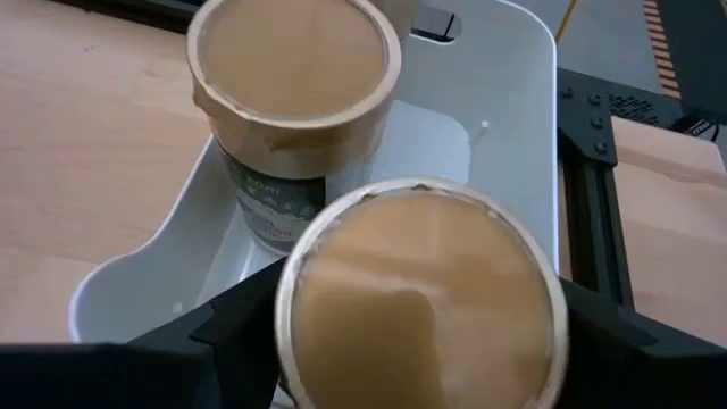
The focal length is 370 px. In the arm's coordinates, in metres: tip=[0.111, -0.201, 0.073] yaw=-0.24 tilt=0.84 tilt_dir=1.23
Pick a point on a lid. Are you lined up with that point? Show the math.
Lid: pixel (342, 261)
Where the gripper would land if lowered vertically: (401, 269)
Error right in the picture: about -0.018 m
Error up in the picture: about -0.009 m, ignoring height (the point only appears above the landing spot because of the viewpoint)
Picture right, in the arm's axes = (cos(yaw), sin(yaw)) = (cos(-0.24), sin(-0.24)) = (0.971, -0.238)
Picture up, in the arm's axes = (-sin(yaw), cos(yaw)) = (0.238, 0.971)
Move = error right * picture right + error up * picture up = -0.018 * (0.971, -0.238) + (-0.009) * (0.238, 0.971) = (-0.020, -0.004) m
Target = tip + move = (0.111, -0.201) + (-0.020, -0.004) = (0.091, -0.205) m
Distance to move = sqrt((-0.020)^2 + (-0.004)^2) = 0.02040 m
Lined up (within 0.02 m)? 0.02040 >= 0.02, so no
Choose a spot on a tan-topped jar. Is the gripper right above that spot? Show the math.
Tan-topped jar: pixel (419, 298)
Where the gripper would land if lowered vertically: (401, 269)
Error right in the picture: about -0.002 m
Error up in the picture: about -0.016 m
Picture right, in the arm's axes = (cos(yaw), sin(yaw)) = (cos(-0.24), sin(-0.24)) = (0.971, -0.238)
Picture up, in the arm's axes = (-sin(yaw), cos(yaw)) = (0.238, 0.971)
Move = error right * picture right + error up * picture up = -0.002 * (0.971, -0.238) + (-0.016) * (0.238, 0.971) = (-0.006, -0.015) m
Target = tip + move = (0.111, -0.201) + (-0.006, -0.015) = (0.105, -0.216) m
Distance to move = sqrt((-0.006)^2 + (-0.015)^2) = 0.016 m
Lined up (within 0.02 m)? 0.016 < 0.02, so yes
